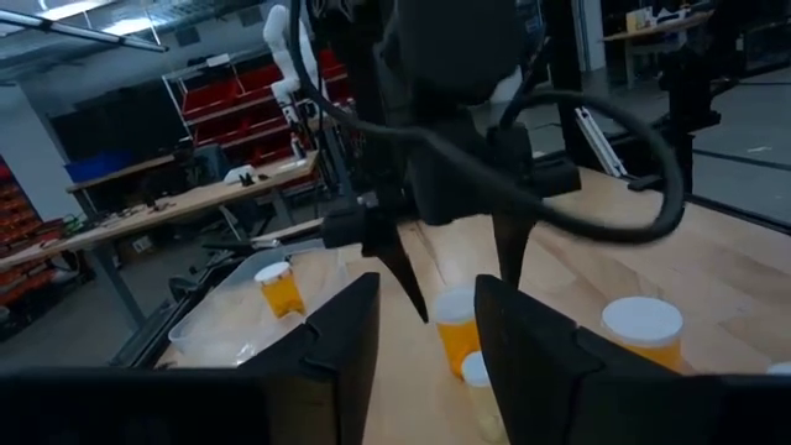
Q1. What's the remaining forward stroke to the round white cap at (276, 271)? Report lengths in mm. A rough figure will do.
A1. approx. 354 millimetres

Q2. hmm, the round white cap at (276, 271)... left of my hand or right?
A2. left

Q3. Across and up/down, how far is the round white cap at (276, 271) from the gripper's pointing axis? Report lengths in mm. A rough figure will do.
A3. left by 164 millimetres, down by 168 millimetres

